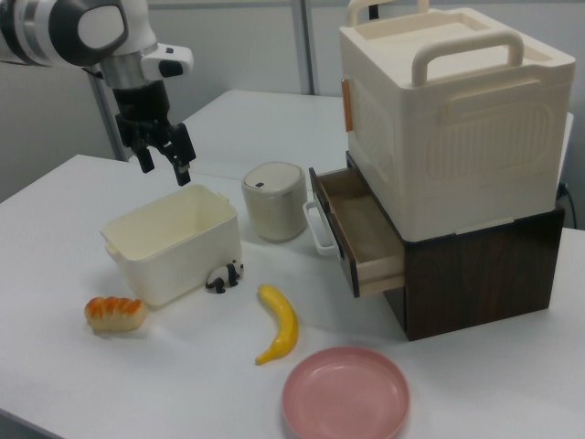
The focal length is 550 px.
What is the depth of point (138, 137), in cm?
86.5
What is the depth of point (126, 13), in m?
0.730
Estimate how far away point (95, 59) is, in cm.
70.2
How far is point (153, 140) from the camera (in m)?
0.845
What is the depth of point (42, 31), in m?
0.656
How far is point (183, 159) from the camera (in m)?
0.834
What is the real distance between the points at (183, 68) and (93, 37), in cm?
14.0
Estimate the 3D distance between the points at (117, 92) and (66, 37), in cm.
15.5
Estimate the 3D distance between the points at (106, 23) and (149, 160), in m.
0.283
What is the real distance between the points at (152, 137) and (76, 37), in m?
0.207
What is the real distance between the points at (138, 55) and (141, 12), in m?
0.056
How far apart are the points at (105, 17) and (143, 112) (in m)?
0.157
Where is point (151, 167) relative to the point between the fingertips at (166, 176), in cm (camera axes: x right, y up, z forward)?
-3.2, 1.7, 2.5
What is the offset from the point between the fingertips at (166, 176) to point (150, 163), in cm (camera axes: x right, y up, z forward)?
-3.3, 2.5, 2.1
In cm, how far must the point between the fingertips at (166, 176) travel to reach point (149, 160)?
4.8
